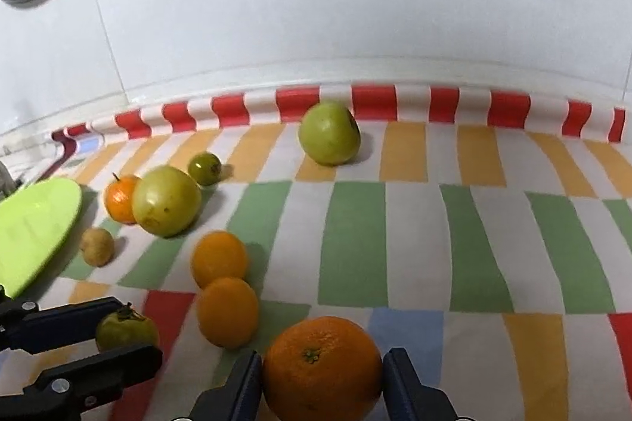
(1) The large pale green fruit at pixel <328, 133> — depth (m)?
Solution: about 0.265 metres
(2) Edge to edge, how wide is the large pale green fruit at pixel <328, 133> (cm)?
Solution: about 4.6 centimetres
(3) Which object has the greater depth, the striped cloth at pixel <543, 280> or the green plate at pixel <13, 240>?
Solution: the green plate
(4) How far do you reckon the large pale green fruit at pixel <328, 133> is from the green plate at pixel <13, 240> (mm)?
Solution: about 324 millimetres
